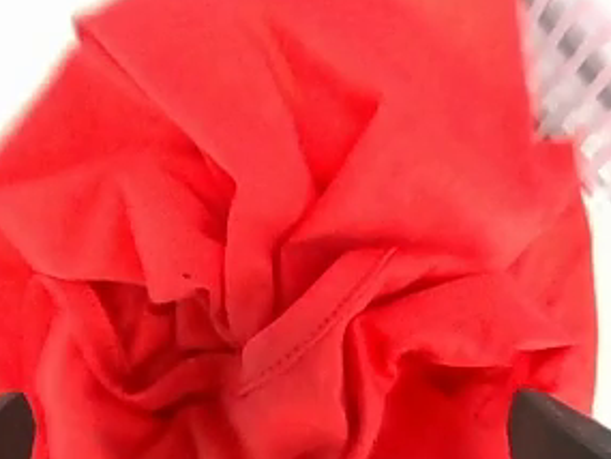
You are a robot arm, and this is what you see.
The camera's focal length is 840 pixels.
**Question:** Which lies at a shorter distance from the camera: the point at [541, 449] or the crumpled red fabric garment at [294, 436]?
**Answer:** point at [541, 449]

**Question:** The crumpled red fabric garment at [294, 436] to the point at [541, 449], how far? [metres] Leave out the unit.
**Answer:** 0.083

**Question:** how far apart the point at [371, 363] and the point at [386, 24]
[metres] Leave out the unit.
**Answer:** 0.089

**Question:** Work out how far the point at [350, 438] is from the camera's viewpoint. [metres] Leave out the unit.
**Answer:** 0.202

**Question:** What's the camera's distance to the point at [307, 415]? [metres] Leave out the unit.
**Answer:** 0.204

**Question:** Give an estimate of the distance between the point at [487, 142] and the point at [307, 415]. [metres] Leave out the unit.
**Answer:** 0.088

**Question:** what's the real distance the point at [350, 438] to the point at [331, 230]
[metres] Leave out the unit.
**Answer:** 0.052

